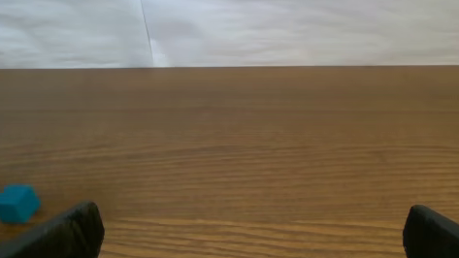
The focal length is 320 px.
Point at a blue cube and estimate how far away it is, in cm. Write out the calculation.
Position in the image: (16, 203)
Edges: (3, 191), (29, 217)
Apparent size = sqrt((29 - 3)**2 + (217 - 191)**2) = 37 px
Physical size ~ 3.7 cm
Distance from the camera = focal length * physical size / apparent size = 320 * 3.7 / 37 = 32.0 cm
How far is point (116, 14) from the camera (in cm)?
59.6
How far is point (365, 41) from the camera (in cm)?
59.7
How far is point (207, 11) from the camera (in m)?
0.584
